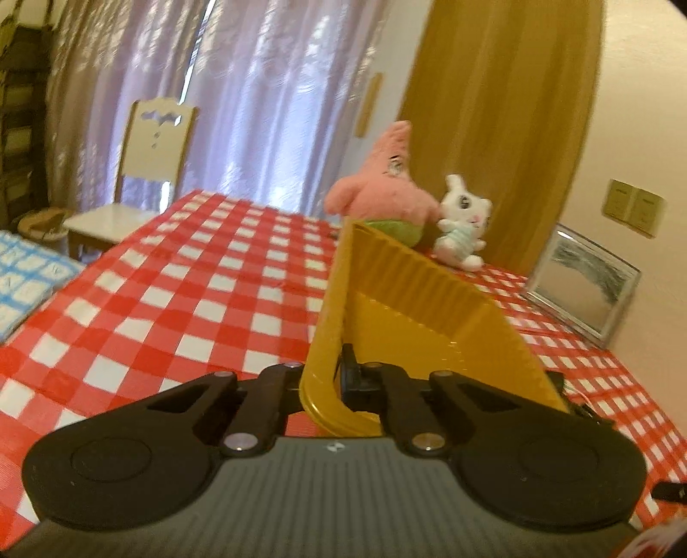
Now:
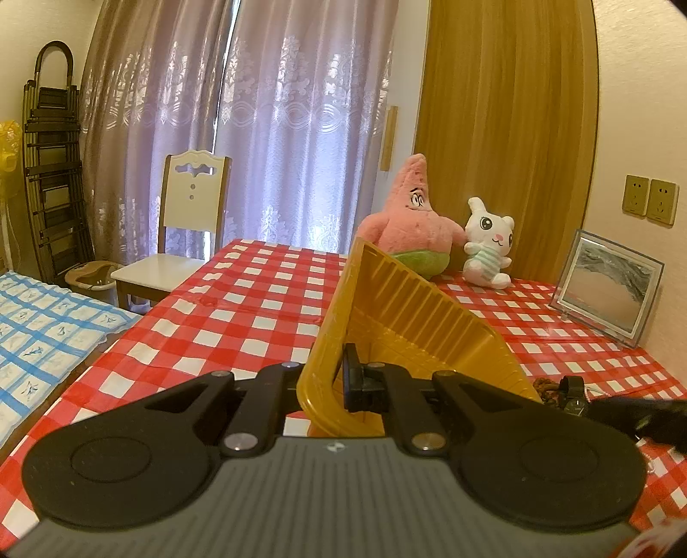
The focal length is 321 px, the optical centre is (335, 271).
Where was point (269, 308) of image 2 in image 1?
[227, 267]
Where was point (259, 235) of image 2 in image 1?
[218, 190]
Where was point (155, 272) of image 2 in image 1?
[109, 223]
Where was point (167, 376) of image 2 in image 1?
[108, 340]
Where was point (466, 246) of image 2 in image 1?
[440, 222]
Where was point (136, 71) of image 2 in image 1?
[116, 12]
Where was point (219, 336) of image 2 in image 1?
[170, 295]
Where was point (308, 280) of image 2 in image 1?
[271, 239]
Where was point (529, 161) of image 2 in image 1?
[514, 148]
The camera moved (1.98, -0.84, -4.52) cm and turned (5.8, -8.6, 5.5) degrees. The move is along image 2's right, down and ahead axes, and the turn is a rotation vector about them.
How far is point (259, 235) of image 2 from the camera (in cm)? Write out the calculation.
In image 1: (218, 190)
Lens distortion: too large to triangulate
Depth: about 156.4 cm
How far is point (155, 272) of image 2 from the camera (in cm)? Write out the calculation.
In image 1: (109, 223)
Lens distortion: too large to triangulate
Depth: about 126.8 cm
